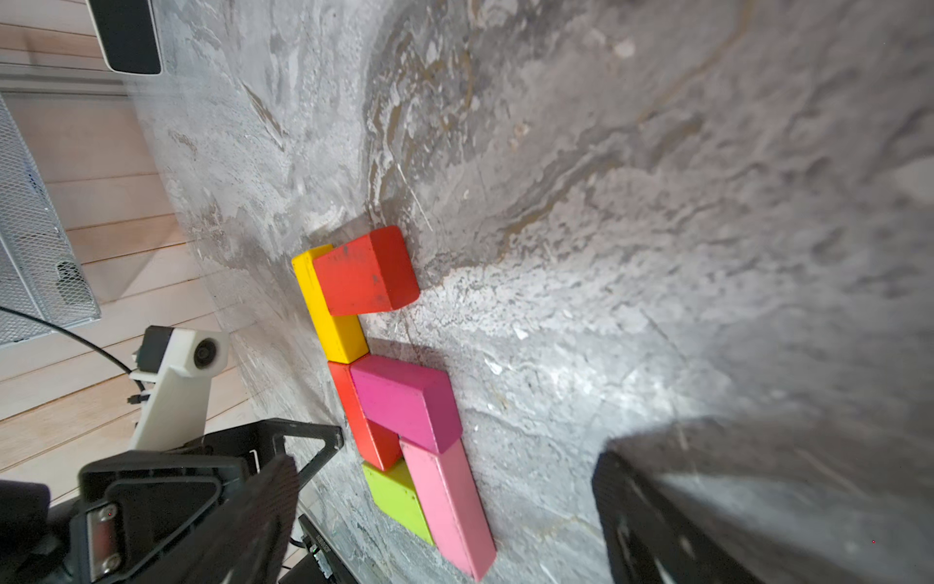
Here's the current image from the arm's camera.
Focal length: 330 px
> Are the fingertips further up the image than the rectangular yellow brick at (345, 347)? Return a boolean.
false
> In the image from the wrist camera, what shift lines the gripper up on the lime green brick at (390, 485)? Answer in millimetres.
34 left, 90 down
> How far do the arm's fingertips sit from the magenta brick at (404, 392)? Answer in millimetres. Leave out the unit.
48
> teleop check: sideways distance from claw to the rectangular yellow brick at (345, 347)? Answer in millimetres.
57 left
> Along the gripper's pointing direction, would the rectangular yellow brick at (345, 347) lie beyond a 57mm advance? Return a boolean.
true
